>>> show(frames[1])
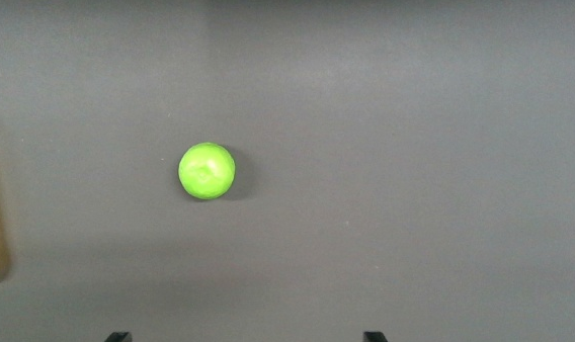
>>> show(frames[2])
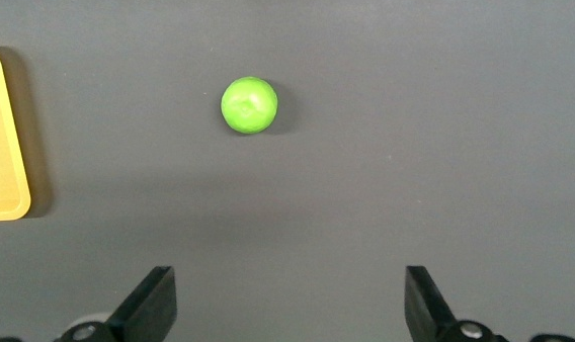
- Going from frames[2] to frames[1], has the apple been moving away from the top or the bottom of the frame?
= the top
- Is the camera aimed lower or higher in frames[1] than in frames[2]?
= higher
